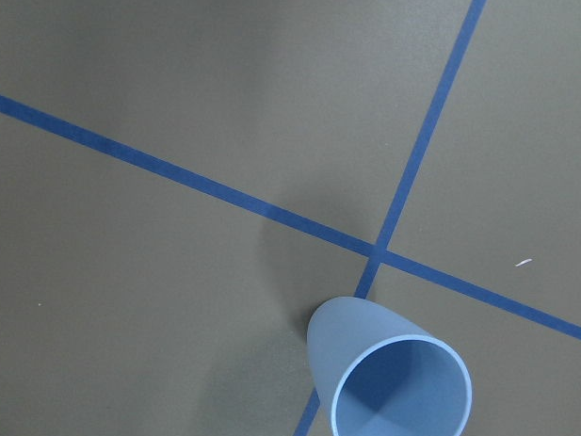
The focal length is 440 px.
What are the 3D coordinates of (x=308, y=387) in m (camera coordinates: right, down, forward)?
(0.013, 0.127, 0.328)

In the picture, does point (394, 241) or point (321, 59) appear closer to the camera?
point (321, 59)

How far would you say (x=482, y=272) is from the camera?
13.54 inches

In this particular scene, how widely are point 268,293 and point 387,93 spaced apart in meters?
0.17

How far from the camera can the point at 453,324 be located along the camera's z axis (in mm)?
345

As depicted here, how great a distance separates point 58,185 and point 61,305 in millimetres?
79

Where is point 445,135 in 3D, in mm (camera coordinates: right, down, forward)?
(115, -61, 324)

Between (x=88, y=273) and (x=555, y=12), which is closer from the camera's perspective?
(x=88, y=273)

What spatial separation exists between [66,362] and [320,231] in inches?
7.65

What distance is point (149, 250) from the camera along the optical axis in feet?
0.96

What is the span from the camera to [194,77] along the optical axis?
285mm

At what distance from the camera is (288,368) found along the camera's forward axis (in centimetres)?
32.3

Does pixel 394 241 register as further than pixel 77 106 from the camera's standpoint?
Yes

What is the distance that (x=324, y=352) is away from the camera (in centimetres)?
25.8

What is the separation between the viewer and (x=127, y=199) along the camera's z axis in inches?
11.29

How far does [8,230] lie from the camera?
10.85 inches

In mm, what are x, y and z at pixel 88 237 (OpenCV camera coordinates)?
(-132, 13, 285)

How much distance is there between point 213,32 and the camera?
28.4cm

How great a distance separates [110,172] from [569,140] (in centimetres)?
34.3

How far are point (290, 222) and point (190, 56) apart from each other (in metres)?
0.13

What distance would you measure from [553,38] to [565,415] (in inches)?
12.34
